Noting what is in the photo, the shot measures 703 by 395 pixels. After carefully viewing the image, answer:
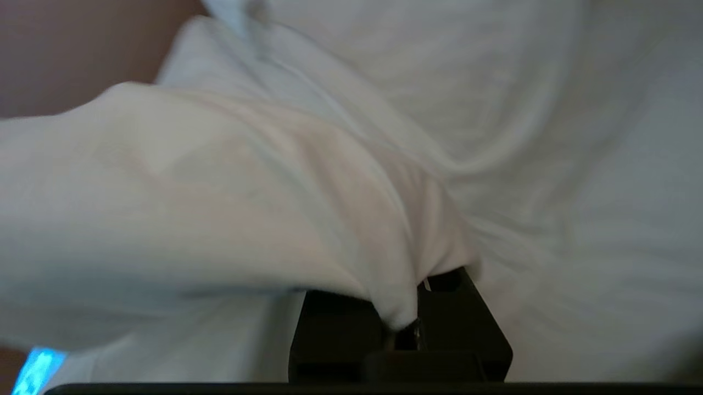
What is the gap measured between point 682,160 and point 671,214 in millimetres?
47

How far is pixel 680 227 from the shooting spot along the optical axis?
0.303 metres

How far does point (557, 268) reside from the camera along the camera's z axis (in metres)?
0.344

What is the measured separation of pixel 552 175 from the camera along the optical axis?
35.3 centimetres

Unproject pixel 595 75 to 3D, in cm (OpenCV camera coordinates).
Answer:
(22.8, -11.7, 33.5)

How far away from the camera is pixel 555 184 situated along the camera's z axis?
0.355 meters

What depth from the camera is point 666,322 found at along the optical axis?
304 millimetres

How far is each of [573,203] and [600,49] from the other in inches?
5.72

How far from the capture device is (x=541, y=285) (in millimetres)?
346

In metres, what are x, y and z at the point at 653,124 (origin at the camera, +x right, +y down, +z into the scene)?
(0.269, -0.066, 0.318)

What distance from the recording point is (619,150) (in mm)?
331

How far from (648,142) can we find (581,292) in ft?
0.485

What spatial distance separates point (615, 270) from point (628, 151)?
11.1cm

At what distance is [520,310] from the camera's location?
0.343 m
